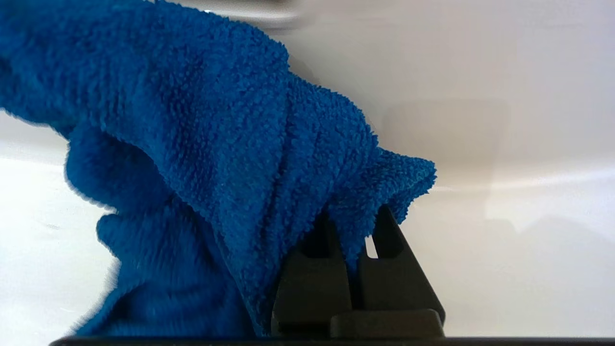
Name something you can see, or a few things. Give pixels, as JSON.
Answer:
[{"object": "pale basin wall", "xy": [505, 143]}, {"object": "towel", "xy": [206, 143]}]

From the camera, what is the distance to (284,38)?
12.1cm

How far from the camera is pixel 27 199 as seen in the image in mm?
176

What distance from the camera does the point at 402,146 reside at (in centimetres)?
16.4

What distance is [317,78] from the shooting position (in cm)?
13.3

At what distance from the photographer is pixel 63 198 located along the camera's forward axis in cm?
17.7

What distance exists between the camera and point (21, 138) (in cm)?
16.8
